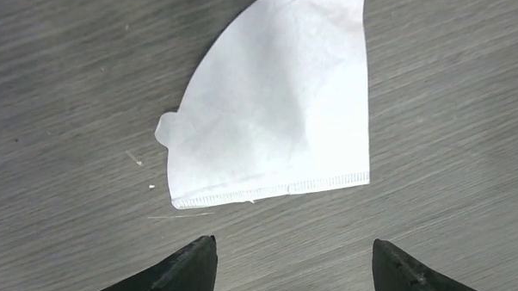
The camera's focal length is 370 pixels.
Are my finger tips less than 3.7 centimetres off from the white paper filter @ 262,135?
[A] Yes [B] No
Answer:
B
